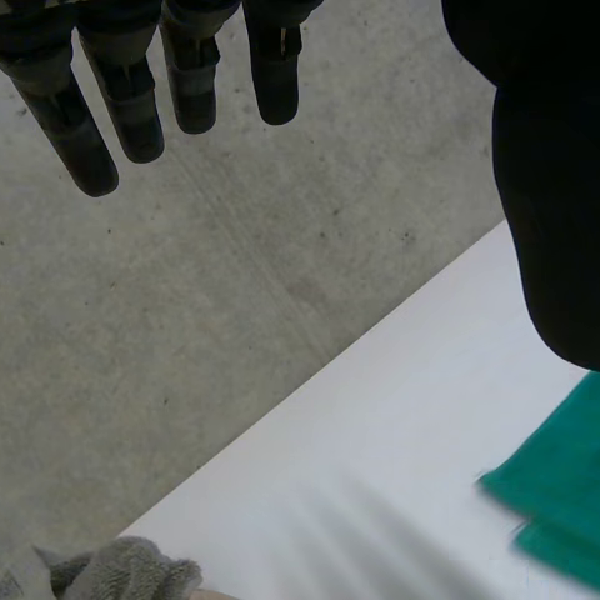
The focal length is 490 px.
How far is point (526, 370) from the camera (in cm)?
38.9
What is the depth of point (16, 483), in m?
0.59
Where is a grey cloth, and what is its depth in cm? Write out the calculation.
Location: (129, 569)
Opposite edges: (16, 568), (199, 568)
Apparent span = 199 - 16 = 183 px
Physical span ≈ 12.8 cm
Distance from the camera = focal length × physical span / apparent span = 490 × 12.8 / 183 = 34.3 cm
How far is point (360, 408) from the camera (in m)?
0.51
